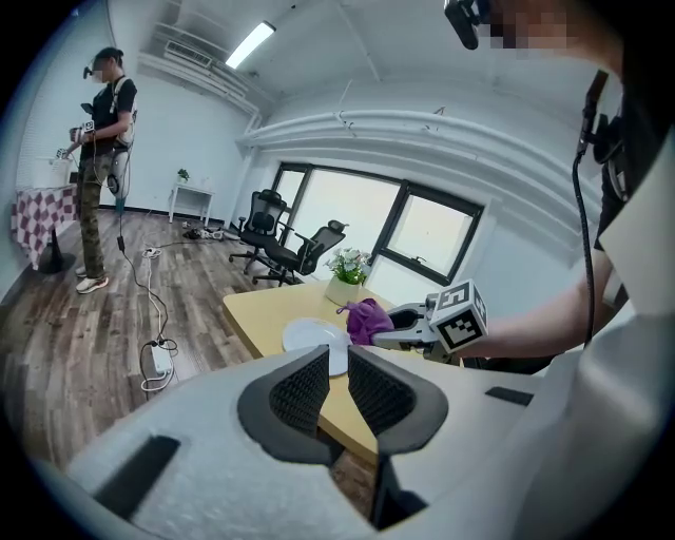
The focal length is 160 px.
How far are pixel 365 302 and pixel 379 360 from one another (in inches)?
9.25

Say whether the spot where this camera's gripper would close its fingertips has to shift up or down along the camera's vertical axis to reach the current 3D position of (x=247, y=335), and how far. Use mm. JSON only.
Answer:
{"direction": "down", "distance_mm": 75}

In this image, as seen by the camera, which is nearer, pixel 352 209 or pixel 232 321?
pixel 232 321

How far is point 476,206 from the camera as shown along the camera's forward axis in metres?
1.332

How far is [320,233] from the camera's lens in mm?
2169

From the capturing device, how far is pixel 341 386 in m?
0.236

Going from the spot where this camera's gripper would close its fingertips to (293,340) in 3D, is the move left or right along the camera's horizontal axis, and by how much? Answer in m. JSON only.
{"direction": "left", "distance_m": 0.094}

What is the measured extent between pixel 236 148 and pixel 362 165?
3.147 m

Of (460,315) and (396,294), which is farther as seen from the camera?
(396,294)

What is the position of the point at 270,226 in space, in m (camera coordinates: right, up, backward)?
(-1.002, 0.620, -2.235)

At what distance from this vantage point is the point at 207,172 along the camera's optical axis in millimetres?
2590

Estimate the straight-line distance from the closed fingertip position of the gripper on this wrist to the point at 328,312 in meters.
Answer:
0.352

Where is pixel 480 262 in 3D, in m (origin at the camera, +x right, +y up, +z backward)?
(1.286, 0.052, -1.164)

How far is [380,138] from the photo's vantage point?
4.648ft

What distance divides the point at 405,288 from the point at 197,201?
4.417m

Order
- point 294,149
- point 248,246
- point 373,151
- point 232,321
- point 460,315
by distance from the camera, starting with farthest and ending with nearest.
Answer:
point 248,246
point 294,149
point 373,151
point 232,321
point 460,315

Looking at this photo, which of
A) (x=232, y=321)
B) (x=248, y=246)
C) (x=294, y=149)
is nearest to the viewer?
(x=232, y=321)

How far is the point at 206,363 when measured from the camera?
2.423 ft

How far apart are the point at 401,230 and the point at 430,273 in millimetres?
617

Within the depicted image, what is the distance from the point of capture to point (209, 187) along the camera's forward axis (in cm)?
259.0

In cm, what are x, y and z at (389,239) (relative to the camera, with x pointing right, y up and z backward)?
(63.4, 34.2, -189.2)

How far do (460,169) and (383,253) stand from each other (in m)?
1.240

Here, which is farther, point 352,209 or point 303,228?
point 303,228

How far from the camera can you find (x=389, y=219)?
71.93 inches

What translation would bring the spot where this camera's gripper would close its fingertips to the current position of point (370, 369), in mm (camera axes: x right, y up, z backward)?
(12, -8, 25)

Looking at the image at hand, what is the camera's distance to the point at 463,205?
139.7 centimetres

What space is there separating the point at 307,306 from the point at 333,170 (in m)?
2.449
